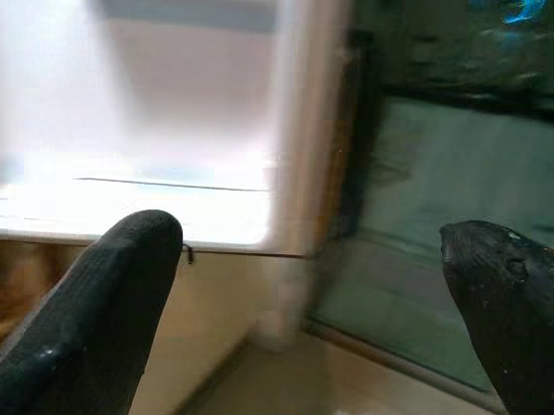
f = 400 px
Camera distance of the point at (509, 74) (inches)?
33.1
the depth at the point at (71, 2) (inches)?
13.5
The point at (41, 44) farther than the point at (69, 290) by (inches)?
11.5
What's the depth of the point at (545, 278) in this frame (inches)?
2.7
